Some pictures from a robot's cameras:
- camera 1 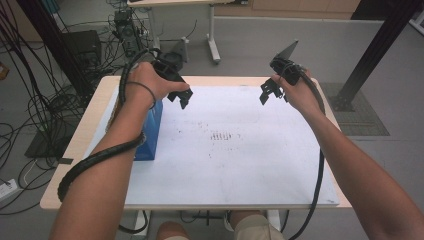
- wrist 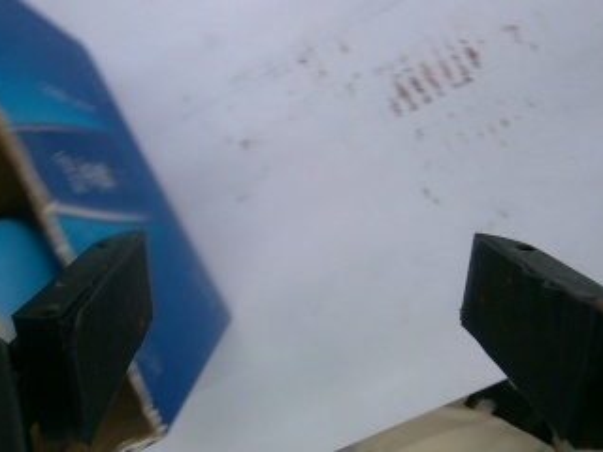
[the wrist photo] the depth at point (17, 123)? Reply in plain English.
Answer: Point (17, 123) sits 6.2 inches from the camera.
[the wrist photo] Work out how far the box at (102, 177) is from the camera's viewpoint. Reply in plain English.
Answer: The image puts the box at (102, 177) at a depth of 8.5 inches.
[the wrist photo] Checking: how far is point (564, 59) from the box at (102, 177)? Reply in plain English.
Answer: distance from point (564, 59) to the box at (102, 177) is roughly 13.0 inches
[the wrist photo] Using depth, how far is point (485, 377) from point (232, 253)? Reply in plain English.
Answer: distance from point (485, 377) to point (232, 253) is roughly 8.8 inches
